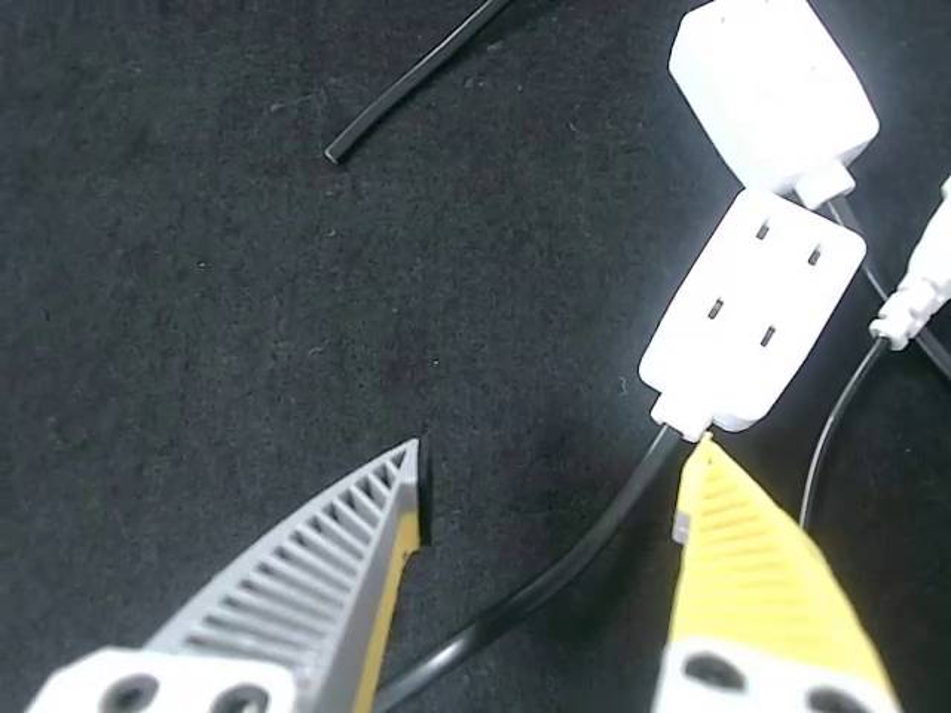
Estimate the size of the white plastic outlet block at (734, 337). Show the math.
Physical span ≈ 5.7 cm
Edges: (680, 431), (807, 211)
Span in pixels = √((807 − 680)² + (431 − 211)²) = 254 px
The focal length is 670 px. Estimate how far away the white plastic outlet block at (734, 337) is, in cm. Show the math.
Depth = focal length × physical span / span in pixels = 670 × 5.7 / 254 = 15.0 cm
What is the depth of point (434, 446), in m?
0.169
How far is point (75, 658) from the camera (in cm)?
16.7
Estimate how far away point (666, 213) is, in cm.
17.8
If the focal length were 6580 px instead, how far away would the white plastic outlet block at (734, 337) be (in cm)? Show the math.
Depth = focal length × physical span / span in pixels = 6580 × 5.7 / 254 = 147.7 cm
